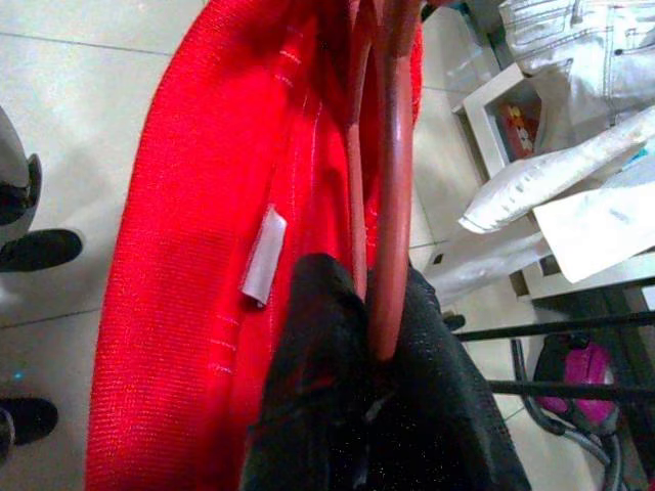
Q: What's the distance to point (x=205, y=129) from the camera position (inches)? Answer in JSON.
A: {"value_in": 4.2}
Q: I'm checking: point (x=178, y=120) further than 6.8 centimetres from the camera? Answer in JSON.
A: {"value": true}
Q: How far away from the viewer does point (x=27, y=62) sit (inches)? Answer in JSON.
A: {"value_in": 30.1}
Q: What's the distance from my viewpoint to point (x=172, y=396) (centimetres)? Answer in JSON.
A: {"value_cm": 9.2}
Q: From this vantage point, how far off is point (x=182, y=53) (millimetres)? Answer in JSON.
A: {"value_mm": 102}
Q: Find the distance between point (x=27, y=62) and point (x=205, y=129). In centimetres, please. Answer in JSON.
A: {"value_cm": 89.3}
